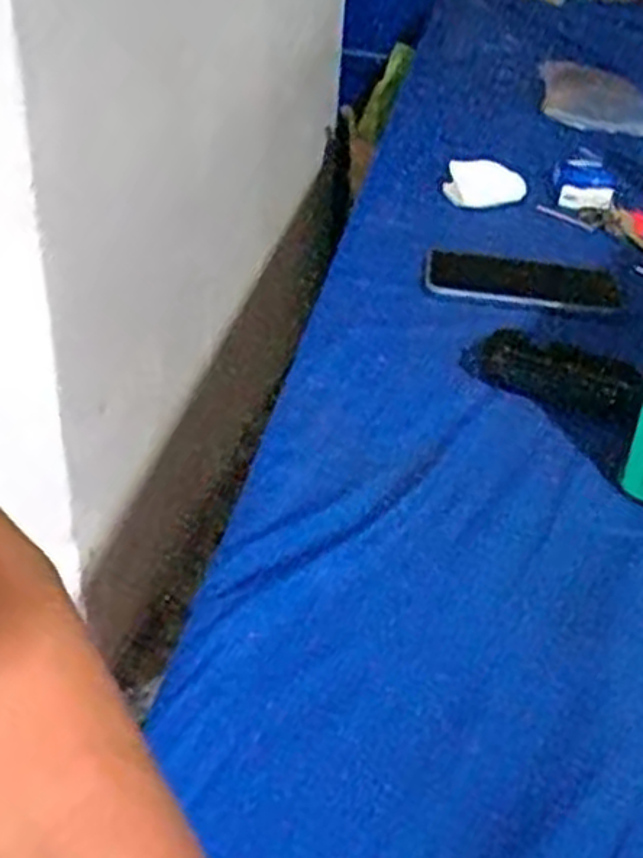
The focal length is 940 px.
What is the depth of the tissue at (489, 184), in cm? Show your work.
Opposite edges: (442, 185), (527, 185)
True span ≈ 8.2 cm
Span in pixels = 527 - 442 = 85 px
Depth = focal length * true span / span in pixels = 940 * 8.2 / 85 = 90.7 cm
